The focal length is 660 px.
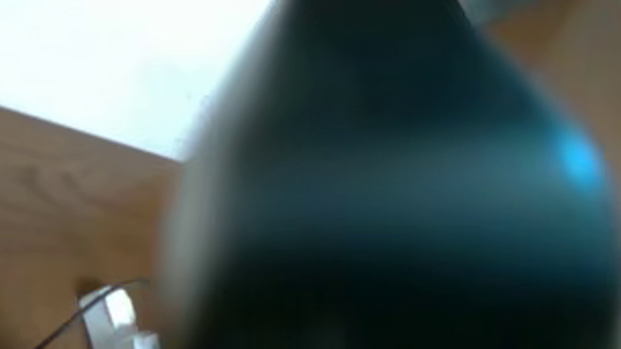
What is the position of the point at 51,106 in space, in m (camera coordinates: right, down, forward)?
(-0.292, -0.078, 0.762)

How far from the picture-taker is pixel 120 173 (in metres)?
0.922

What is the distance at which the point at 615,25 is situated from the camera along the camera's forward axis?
997mm

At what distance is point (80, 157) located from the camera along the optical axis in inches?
32.73

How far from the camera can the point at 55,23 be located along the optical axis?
60.0 centimetres

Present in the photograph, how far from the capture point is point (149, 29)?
677 mm

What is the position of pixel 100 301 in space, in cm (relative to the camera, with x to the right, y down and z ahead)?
(-21.2, 12.8, 69.2)

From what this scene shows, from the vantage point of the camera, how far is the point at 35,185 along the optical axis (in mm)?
712

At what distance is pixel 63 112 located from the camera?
79.3 cm

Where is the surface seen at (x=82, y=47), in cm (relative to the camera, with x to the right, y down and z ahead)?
(-22.5, -12.7, 66.1)

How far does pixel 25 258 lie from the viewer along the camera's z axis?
64.3cm

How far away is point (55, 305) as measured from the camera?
25.96 inches
